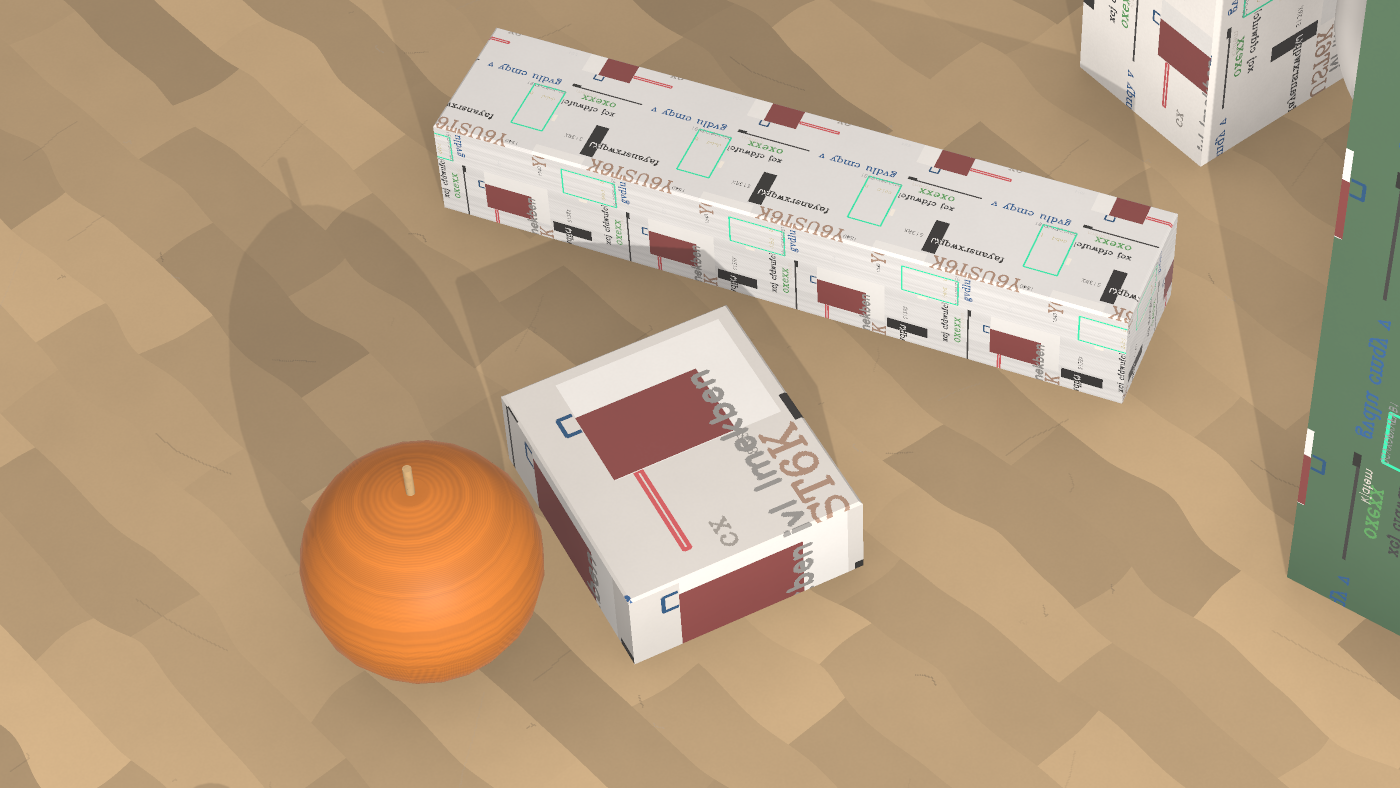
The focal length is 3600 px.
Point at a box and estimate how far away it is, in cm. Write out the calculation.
Pixel: (809, 212)
Edges: (447, 105), (1162, 312)
Size in the image = sqrt((1162 - 447)^2 + (312 - 105)^2) = 744 px
Real size ≈ 22.3 cm
Depth = focal length * real size / size in the image = 3600 * 22.3 / 744 = 107.9 cm
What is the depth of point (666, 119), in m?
1.082
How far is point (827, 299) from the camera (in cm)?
107.1
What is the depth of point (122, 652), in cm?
101.0
